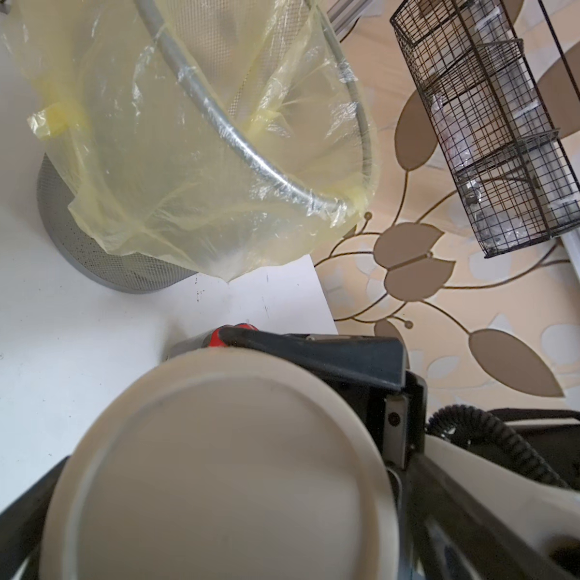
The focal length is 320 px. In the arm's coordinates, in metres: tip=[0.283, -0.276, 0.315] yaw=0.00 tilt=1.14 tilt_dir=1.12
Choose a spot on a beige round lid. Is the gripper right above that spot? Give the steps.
Beige round lid: pixel (249, 496)
Spot straight below the gripper: (247, 473)
Gap right in the image ≈ -0.014 m
Gap up in the image ≈ -0.004 m
Image right, in the arm's axes = (cos(yaw), sin(yaw)) = (cos(0.00), sin(0.00)) = (1.000, 0.000)
Image up, in the arm's axes = (-sin(yaw), cos(yaw)) = (0.000, 1.000)
Move = gap right * image right + gap up * image up = -0.014 * (1.000, 0.000) + (-0.004) * (0.000, 1.000) = (-0.014, -0.004) m
Target = tip + move = (0.283, -0.276) + (-0.014, -0.004) = (0.269, -0.280) m
Length of the move = sqrt((-0.014)^2 + (-0.004)^2) = 0.015 m
Lined up (within 0.02 m)? 0.015 < 0.02, so yes
